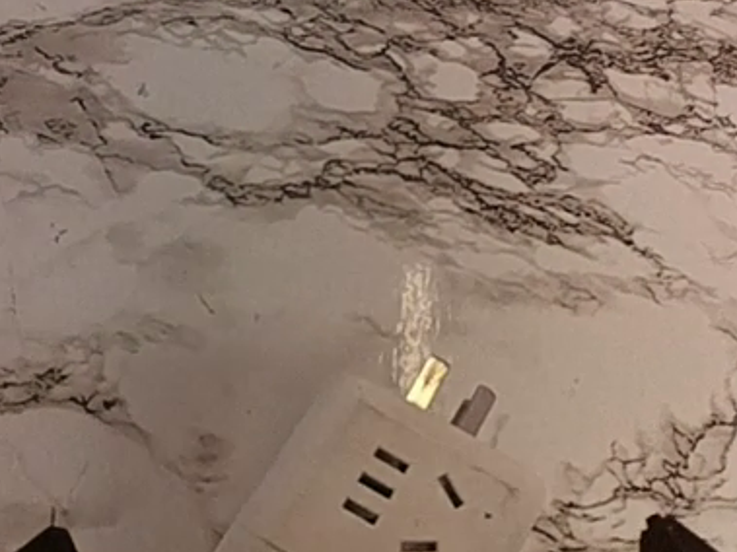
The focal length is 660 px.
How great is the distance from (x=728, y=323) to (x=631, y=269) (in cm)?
4.5

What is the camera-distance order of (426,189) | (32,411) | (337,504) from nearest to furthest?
(337,504) < (32,411) < (426,189)

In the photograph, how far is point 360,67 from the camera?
0.250 metres

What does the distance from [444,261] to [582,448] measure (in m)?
0.077

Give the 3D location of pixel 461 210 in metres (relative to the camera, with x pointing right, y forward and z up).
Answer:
(0.033, 0.229, 0.023)

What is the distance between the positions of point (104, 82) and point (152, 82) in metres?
0.020

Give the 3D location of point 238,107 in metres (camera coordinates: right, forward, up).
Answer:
(-0.049, 0.237, 0.063)

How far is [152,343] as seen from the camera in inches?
7.79

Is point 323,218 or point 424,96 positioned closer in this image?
point 323,218

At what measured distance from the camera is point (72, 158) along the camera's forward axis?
8.69 inches

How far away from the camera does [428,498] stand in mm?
133

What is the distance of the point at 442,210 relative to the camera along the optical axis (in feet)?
0.747

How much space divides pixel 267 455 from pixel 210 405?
2.3 centimetres

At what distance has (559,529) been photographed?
7.37 inches

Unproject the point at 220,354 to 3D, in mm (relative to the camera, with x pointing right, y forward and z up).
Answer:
(-45, 199, -25)

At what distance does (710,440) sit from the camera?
0.203m

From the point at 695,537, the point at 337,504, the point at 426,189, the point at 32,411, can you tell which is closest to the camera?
the point at 695,537

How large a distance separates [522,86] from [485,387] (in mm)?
126

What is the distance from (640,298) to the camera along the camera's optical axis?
0.729 ft

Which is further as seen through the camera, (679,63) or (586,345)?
(679,63)

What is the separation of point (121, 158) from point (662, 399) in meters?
0.208

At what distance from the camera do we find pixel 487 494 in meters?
0.135

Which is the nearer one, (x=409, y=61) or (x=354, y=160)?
(x=354, y=160)
